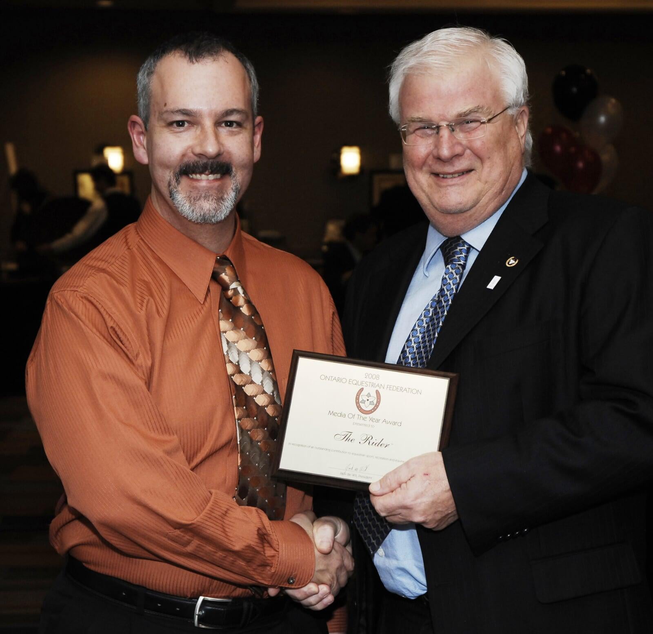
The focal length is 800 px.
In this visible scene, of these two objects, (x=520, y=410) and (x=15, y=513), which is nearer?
(x=520, y=410)

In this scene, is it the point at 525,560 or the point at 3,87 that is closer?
the point at 525,560

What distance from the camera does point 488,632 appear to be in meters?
1.63

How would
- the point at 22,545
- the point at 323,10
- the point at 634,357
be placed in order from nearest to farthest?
1. the point at 634,357
2. the point at 22,545
3. the point at 323,10

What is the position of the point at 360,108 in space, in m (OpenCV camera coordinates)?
(0.42, -2.55, 9.77)

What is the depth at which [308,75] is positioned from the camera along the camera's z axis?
383 inches

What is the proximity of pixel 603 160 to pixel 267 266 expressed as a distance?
5463mm

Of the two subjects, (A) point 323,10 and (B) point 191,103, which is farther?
(A) point 323,10

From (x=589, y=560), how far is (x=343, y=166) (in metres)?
8.40

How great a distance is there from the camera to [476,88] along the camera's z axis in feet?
5.95

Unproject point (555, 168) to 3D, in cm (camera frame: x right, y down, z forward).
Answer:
(184, -119, 641)

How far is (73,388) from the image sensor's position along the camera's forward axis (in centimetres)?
160

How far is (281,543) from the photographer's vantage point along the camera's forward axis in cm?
165

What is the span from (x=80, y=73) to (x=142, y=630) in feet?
29.8

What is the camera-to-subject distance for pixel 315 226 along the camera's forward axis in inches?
392

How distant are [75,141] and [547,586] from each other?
9.19m

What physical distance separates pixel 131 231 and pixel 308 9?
8.18 m

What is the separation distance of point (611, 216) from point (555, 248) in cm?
13

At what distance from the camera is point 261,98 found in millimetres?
9633

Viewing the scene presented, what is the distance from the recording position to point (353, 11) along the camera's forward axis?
30.5 ft

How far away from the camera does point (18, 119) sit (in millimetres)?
9625

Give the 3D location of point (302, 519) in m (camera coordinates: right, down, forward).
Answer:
(-0.05, 0.46, 1.80)

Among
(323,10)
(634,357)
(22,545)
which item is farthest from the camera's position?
(323,10)
